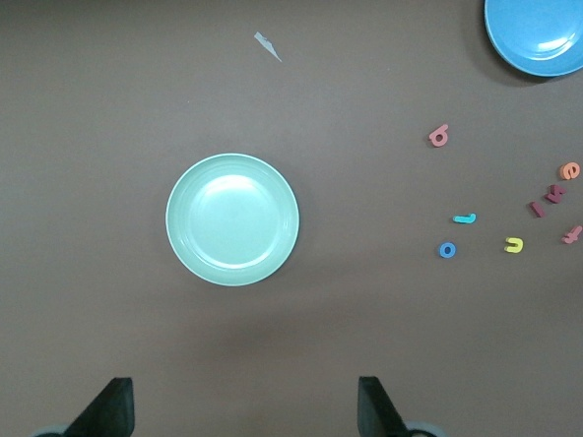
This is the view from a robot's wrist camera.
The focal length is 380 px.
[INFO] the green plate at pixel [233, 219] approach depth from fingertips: 43 centimetres
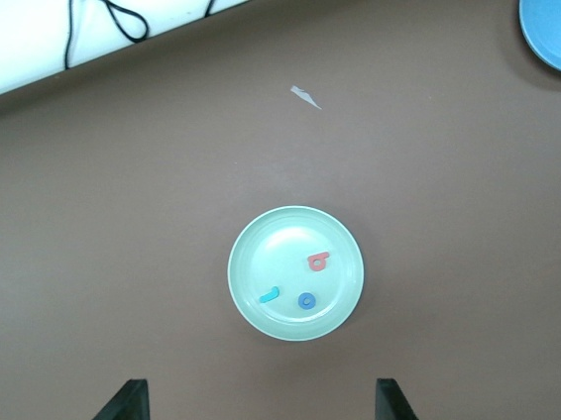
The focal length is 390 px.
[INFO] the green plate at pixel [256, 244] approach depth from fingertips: 42 centimetres
